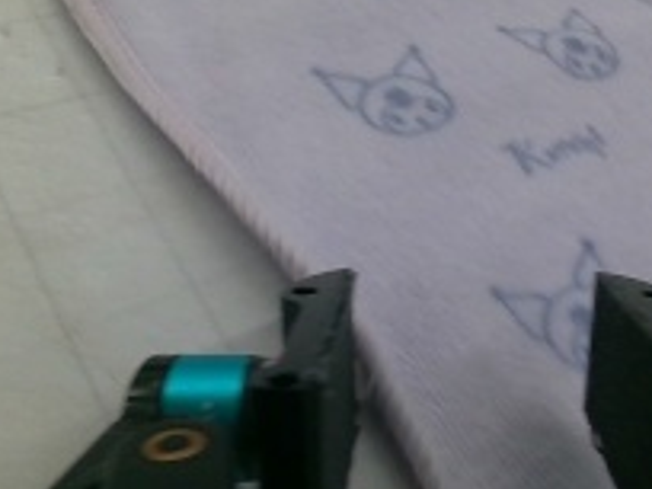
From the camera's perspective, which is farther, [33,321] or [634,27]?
[634,27]

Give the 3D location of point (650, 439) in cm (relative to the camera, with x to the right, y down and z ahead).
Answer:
(3.6, 2.2, 7.2)

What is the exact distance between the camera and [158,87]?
129mm

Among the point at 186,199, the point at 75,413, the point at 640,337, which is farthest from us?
the point at 186,199

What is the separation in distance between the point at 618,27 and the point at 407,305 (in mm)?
124

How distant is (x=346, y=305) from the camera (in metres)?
0.087

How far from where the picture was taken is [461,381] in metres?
0.098

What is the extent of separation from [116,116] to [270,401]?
0.085m

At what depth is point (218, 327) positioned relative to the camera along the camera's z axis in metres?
0.114

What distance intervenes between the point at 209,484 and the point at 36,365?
54mm

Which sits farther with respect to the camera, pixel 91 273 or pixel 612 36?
pixel 612 36

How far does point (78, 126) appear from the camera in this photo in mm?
135

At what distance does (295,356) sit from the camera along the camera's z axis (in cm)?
7.4

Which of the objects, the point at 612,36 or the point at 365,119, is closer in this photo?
the point at 365,119

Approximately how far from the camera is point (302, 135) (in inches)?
5.15

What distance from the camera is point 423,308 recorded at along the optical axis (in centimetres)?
10.5

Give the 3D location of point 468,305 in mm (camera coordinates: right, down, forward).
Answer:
(23, 10, 108)

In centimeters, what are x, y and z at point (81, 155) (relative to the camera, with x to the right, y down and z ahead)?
(-4.3, -1.6, 13.1)

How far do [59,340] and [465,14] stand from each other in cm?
12.2

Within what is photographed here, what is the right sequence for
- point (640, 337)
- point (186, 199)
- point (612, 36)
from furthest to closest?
1. point (612, 36)
2. point (186, 199)
3. point (640, 337)

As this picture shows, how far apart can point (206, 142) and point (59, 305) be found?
35mm

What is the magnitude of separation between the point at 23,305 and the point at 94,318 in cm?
1.0

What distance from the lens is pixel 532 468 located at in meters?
0.091
